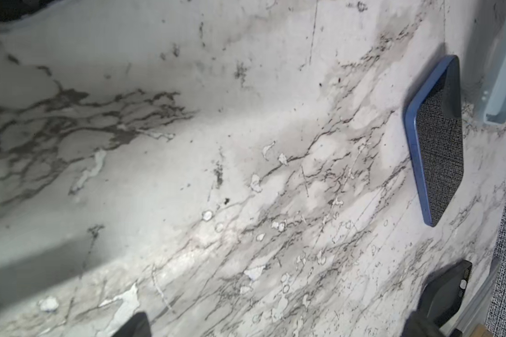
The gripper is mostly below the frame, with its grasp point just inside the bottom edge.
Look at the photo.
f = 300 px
Which way is the blue-edged phone located at (432, 113) from the fingertips, left or right, and how far, in mm? Positive means right.
Answer:
+123
Distance the end effector must still advance to draw even with the blue-edged phone located at (432, 113), in mm?
Answer:
158
Give the up/down error between the gripper's forward axis and the blue-edged phone located at (432, 113), measured in the wrist camera view. Answer in mm. Use signs: + is up.
Answer:
+12
